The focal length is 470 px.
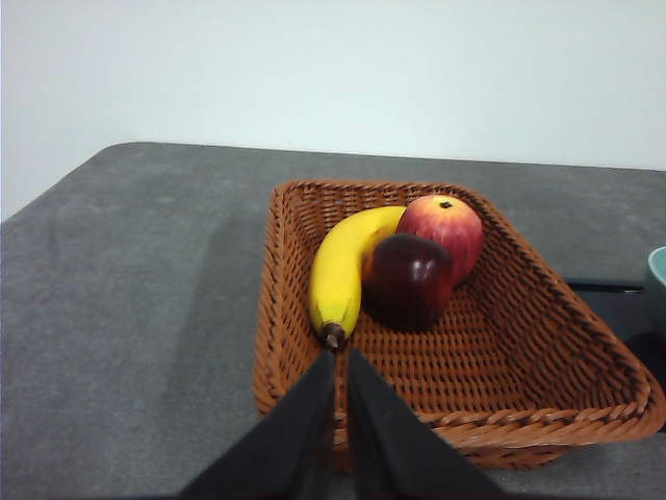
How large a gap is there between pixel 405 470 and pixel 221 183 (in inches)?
21.66

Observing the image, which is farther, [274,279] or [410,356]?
[410,356]

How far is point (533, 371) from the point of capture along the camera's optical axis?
0.291 metres

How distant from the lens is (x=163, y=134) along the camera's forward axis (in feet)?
2.314

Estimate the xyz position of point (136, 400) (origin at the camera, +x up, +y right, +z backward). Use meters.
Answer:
(-0.087, -0.119, -0.276)

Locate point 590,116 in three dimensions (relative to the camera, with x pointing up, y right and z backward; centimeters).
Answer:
(20.4, 38.0, -72.2)

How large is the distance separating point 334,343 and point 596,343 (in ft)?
0.478

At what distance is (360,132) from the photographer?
0.719 meters

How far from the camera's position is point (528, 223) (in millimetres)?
548

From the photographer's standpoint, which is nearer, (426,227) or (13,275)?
(426,227)

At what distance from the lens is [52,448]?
0.244m

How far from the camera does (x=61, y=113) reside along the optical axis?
2.229ft

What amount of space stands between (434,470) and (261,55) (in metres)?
0.669

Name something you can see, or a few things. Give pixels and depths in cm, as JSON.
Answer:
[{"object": "wicker basket", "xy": [541, 345], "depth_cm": 29.3}]

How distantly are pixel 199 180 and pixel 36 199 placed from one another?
172 mm

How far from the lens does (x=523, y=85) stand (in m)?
0.694

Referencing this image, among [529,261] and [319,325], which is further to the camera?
[529,261]

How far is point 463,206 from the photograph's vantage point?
14.72 inches
